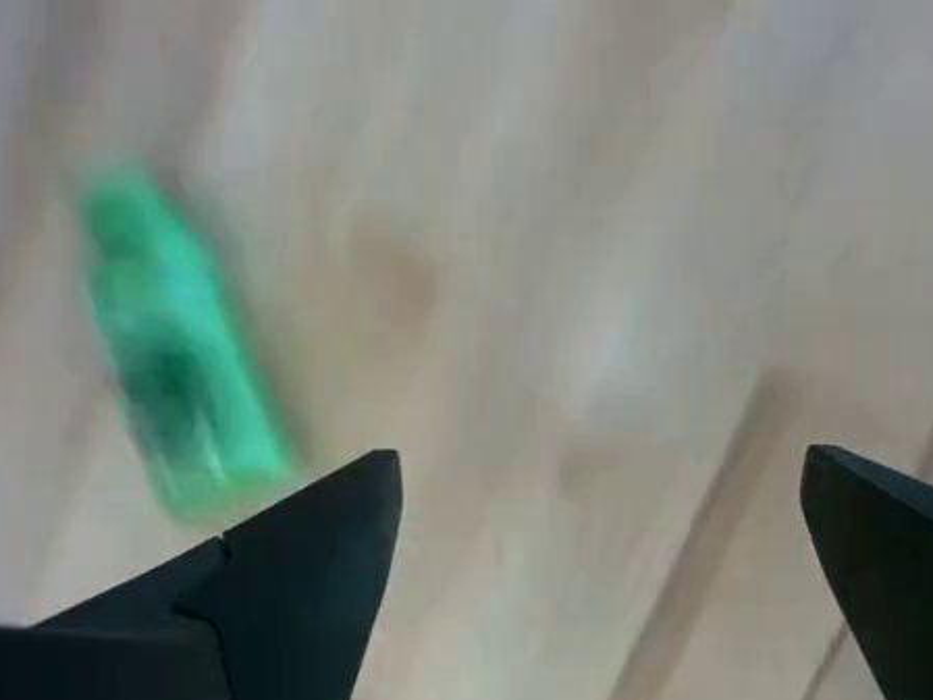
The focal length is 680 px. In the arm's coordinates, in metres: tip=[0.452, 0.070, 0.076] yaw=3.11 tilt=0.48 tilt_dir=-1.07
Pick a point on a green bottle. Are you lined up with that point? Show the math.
Green bottle: at (198, 408)
Going straight down, the gripper lands at: (665, 456)
Gap right in the picture ≈ -0.135 m
Gap up in the picture ≈ 0.013 m
Picture right, in the arm's axes = (cos(yaw), sin(yaw)) = (cos(3.11), sin(3.11)) = (-1.000, 0.032)
Picture up, in the arm's axes = (-sin(yaw), cos(yaw)) = (-0.032, -1.000)
Move = gap right × picture right + gap up × picture up = -0.135 × (-1.000, 0.032) + 0.013 × (-0.032, -1.000) = (0.135, -0.017) m
Target = tip + move = (0.452, 0.070) + (0.135, -0.017) = (0.587, 0.053) m
Distance to move = √(0.135² + (-0.017)²) = 0.136 m
Lined up (within 0.02 m)? 0.136 ≥ 0.02, so no
